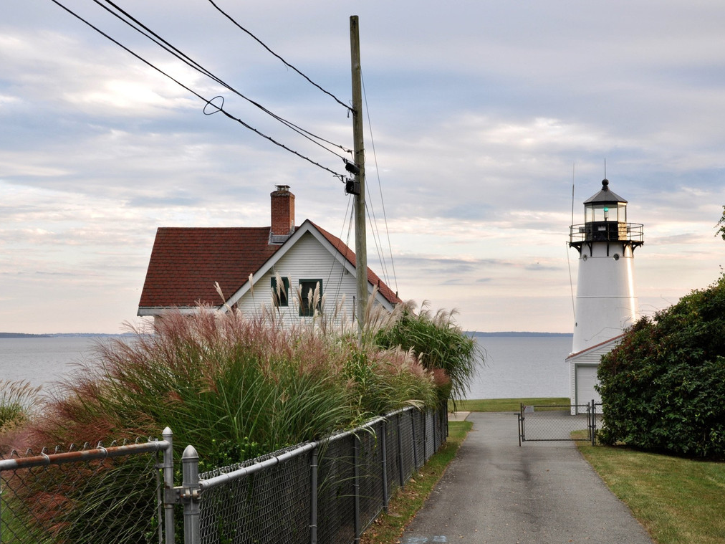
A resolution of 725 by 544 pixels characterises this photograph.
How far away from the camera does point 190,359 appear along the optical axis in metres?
6.43

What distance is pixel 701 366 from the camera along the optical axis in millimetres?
18741

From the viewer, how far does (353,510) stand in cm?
848

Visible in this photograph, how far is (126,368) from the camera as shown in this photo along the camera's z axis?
6.29 meters

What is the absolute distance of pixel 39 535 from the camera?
5.40 m

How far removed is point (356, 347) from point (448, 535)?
2.76 meters

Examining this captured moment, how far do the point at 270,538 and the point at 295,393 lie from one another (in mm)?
1235

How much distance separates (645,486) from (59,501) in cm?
1062

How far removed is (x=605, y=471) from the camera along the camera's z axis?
591 inches

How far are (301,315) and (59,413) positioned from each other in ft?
15.8

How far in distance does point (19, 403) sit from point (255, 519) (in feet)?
36.1

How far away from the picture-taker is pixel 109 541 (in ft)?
17.7

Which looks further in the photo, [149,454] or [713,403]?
[713,403]

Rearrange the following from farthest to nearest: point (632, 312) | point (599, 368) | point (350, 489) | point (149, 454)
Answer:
point (632, 312) → point (599, 368) → point (350, 489) → point (149, 454)

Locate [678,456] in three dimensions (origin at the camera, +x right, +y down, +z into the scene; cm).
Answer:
(779, 454, 1887)

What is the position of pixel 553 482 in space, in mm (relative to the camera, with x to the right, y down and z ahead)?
(3421, 3762, 13731)

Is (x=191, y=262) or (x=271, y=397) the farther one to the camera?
(x=191, y=262)

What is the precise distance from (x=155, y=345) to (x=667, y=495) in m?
9.20

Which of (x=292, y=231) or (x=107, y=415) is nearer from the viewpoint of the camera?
(x=107, y=415)

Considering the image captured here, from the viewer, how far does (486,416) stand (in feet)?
115

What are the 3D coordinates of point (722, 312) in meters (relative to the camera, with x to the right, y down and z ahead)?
(9.11, 1.03, 19.38)

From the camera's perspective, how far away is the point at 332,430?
23.4 ft

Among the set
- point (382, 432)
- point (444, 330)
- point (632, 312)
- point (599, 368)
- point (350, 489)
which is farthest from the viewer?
point (632, 312)
